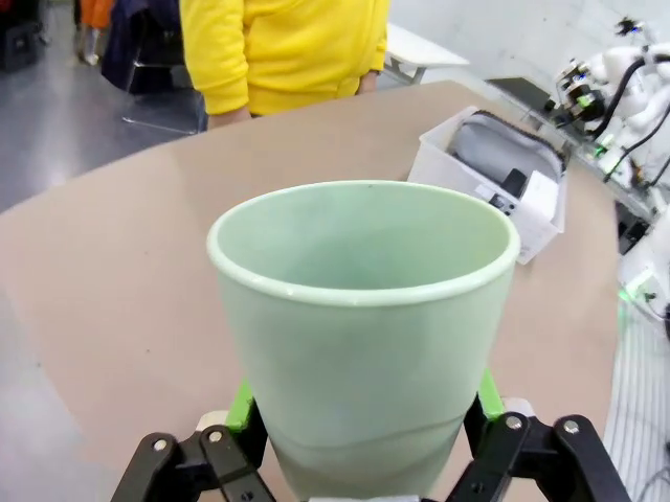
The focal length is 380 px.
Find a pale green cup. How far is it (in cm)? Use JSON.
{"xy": [352, 400], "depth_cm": 8.1}
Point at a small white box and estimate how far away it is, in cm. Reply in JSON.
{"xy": [436, 167], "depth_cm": 45.9}
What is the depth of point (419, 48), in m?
1.324
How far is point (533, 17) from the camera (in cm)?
253.1
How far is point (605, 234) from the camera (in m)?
0.642
